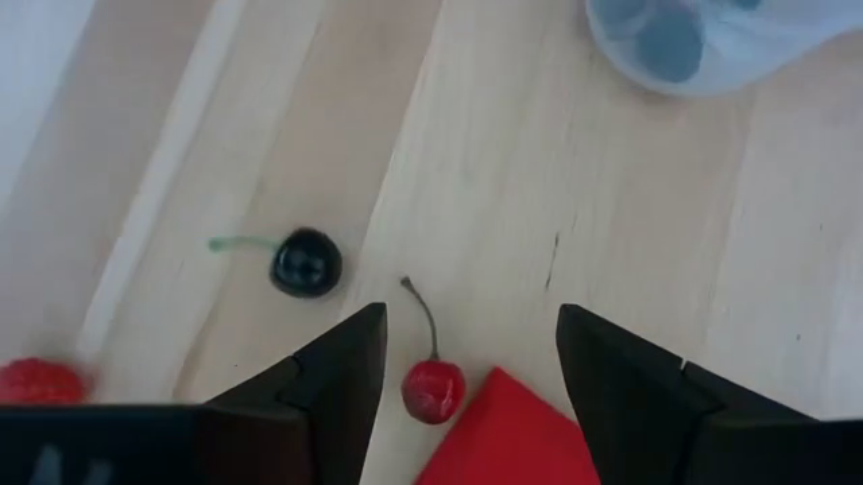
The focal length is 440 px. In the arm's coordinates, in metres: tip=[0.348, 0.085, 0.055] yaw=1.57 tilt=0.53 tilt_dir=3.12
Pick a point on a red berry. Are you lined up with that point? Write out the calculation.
Red berry: at (41, 381)
Going straight down, the gripper lands at: (461, 325)
Error right in the picture ≈ -0.147 m
Error up in the picture ≈ -0.020 m
Picture right, in the arm's axes = (cos(yaw), sin(yaw)) = (cos(1.57), sin(1.57)) = (0.001, 1.000)
Picture up, in the arm's axes = (-sin(yaw), cos(yaw)) = (-1.000, 0.001)
Move = error right × picture right + error up × picture up = -0.147 × (0.001, 1.000) + (-0.020) × (-1.000, 0.001) = (0.020, -0.147) m
Target = tip + move = (0.348, 0.085) + (0.020, -0.147) = (0.368, -0.062) m
Distance to move = √(0.020² + (-0.147)²) = 0.148 m
Lined up (within 0.02 m)? 0.148 ≥ 0.02, so no
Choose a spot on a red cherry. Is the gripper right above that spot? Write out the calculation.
Red cherry: at (433, 384)
Going straight down, the gripper lands at: (461, 325)
Error right in the picture ≈ -0.010 m
Error up in the picture ≈ -0.019 m
Picture right, in the arm's axes = (cos(yaw), sin(yaw)) = (cos(1.57), sin(1.57)) = (0.001, 1.000)
Picture up, in the arm's axes = (-sin(yaw), cos(yaw)) = (-1.000, 0.001)
Move = error right × picture right + error up × picture up = -0.010 × (0.001, 1.000) + (-0.019) × (-1.000, 0.001) = (0.019, -0.010) m
Target = tip + move = (0.348, 0.085) + (0.019, -0.010) = (0.367, 0.075) m
Distance to move = √(0.019² + (-0.010)²) = 0.021 m
Lined up (within 0.02 m)? 0.021 ≥ 0.02, so no
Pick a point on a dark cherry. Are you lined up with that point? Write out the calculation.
Dark cherry: at (306, 262)
Going straight down, the gripper lands at: (461, 325)
Error right in the picture ≈ -0.053 m
Error up in the picture ≈ 0.021 m
Picture right, in the arm's axes = (cos(yaw), sin(yaw)) = (cos(1.57), sin(1.57)) = (0.001, 1.000)
Picture up, in the arm's axes = (-sin(yaw), cos(yaw)) = (-1.000, 0.001)
Move = error right × picture right + error up × picture up = -0.053 × (0.001, 1.000) + 0.021 × (-1.000, 0.001) = (-0.021, -0.053) m
Target = tip + move = (0.348, 0.085) + (-0.021, -0.053) = (0.327, 0.032) m
Distance to move = √((-0.021)² + (-0.053)²) = 0.057 m
Lined up (within 0.02 m)? 0.057 ≥ 0.02, so no
